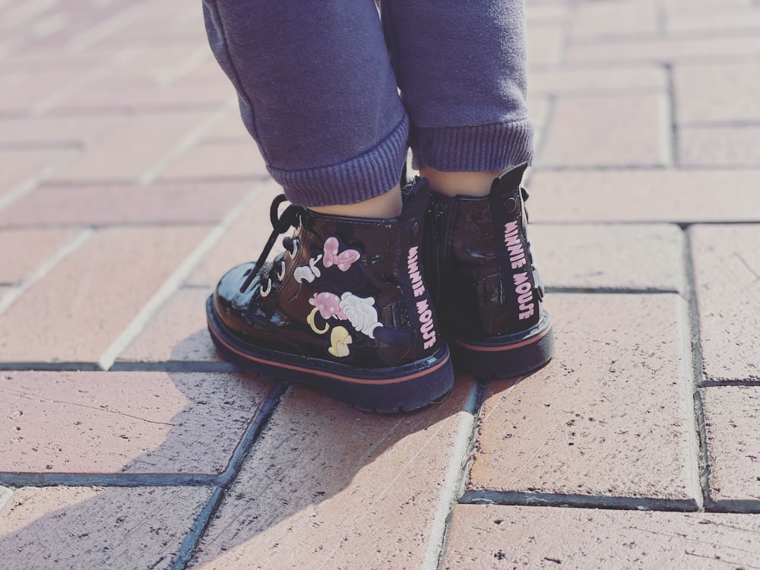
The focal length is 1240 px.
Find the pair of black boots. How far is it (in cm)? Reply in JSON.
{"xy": [392, 299], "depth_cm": 76.7}
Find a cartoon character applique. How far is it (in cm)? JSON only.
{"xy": [336, 302], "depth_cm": 77.7}
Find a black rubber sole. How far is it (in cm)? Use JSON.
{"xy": [340, 377], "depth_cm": 79.0}
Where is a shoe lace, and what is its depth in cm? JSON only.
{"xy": [277, 230], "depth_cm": 81.2}
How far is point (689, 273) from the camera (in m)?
0.927
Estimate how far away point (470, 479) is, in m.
0.734
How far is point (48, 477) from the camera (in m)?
0.767
